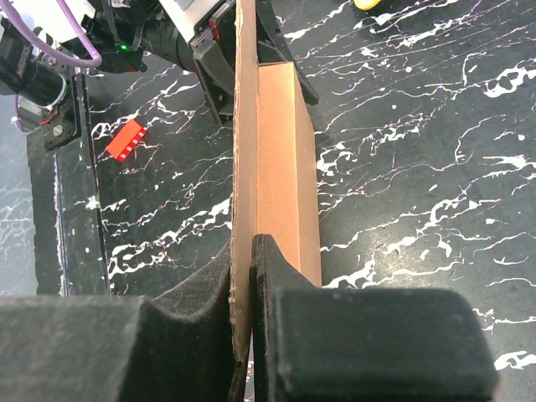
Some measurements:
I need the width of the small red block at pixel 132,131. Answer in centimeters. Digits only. 3.3
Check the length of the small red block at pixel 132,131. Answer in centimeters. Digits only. 5.9
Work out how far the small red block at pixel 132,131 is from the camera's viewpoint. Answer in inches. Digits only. 18.4
